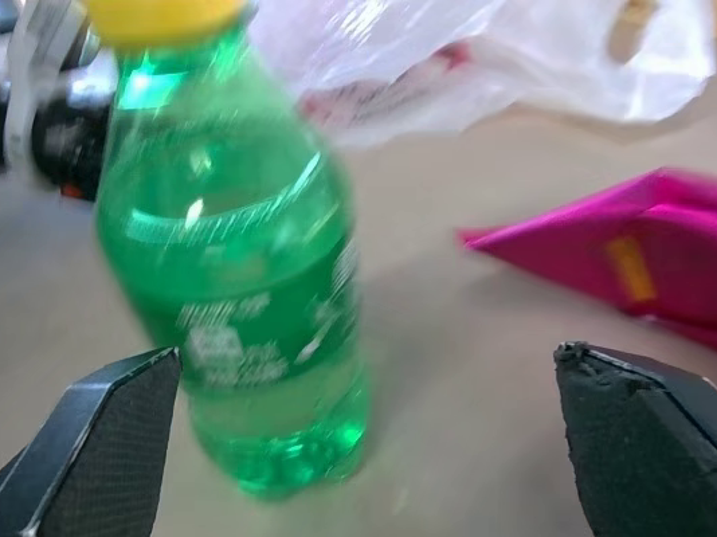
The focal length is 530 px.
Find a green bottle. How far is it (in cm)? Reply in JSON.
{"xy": [226, 218], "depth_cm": 11.2}
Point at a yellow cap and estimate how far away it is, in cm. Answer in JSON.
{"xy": [122, 20], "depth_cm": 9.7}
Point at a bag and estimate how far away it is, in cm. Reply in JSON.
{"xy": [465, 43], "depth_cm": 34.8}
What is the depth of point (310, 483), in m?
0.178
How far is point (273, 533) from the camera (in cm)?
16.8
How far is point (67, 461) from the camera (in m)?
0.062
